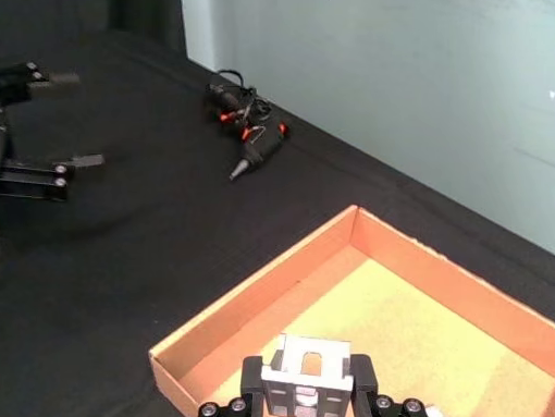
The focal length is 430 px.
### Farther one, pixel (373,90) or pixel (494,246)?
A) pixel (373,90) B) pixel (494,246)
A

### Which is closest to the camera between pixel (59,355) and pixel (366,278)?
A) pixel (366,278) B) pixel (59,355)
B

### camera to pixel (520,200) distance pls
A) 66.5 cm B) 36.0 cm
A

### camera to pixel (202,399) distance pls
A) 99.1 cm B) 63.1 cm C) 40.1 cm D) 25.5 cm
D

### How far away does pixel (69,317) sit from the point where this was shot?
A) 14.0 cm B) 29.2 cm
B

